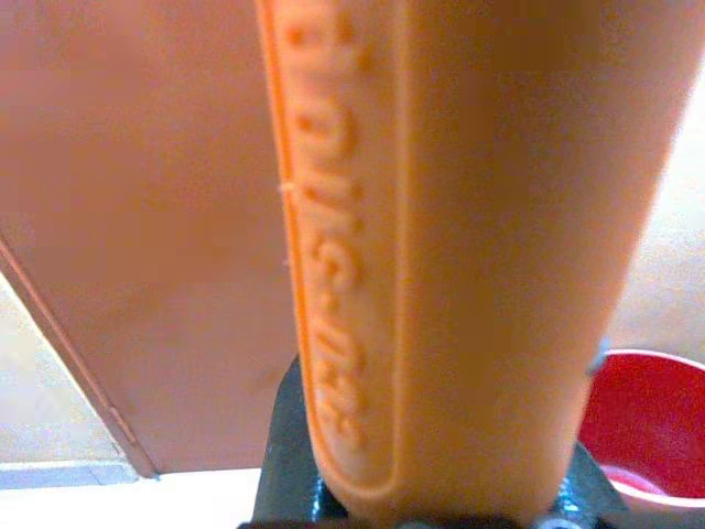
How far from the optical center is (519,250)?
47 millimetres

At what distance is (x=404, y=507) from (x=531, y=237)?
45 millimetres

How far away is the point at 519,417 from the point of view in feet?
0.189

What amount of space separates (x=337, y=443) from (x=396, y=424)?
0.038 feet

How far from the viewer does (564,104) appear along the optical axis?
0.042m

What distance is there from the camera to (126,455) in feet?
3.051

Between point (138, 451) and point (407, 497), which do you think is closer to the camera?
point (407, 497)

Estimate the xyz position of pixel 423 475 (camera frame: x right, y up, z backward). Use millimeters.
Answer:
(9, -30, -62)

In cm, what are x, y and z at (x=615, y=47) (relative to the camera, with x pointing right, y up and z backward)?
(2.3, 1.9, -4.0)

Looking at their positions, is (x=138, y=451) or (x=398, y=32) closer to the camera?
(x=398, y=32)

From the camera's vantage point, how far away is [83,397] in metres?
0.911

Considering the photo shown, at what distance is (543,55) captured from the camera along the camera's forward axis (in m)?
0.040

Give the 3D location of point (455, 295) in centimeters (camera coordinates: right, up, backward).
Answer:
(1.1, -0.4, -5.0)

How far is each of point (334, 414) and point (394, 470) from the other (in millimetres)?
11

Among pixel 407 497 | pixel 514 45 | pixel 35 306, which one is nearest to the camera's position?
pixel 514 45

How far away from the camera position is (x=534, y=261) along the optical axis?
4.8 centimetres

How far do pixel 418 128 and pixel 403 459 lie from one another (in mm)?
44

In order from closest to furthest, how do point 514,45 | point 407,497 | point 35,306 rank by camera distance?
point 514,45 → point 407,497 → point 35,306

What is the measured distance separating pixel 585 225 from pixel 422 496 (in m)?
0.044

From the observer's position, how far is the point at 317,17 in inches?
1.76

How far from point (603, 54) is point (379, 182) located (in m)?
0.024

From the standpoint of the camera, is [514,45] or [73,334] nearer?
[514,45]

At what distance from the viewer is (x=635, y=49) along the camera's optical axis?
0.040 m
